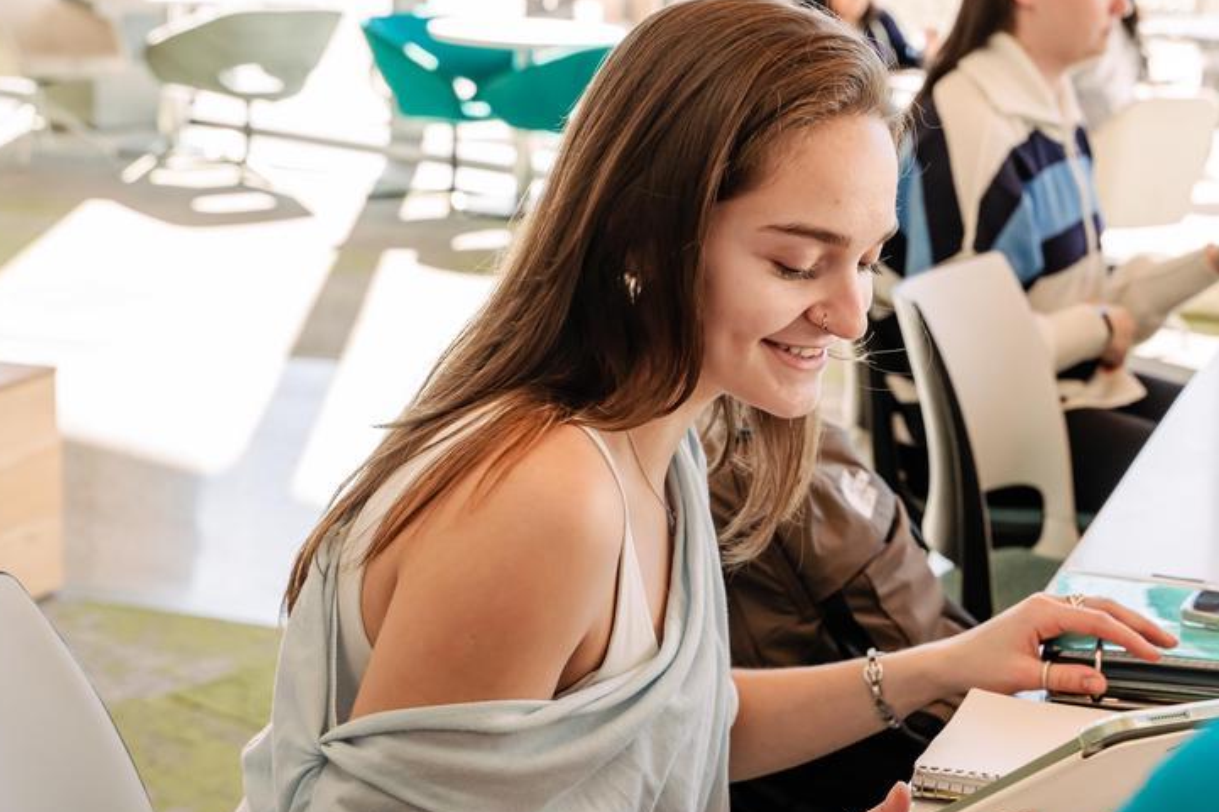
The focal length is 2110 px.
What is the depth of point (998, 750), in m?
1.616
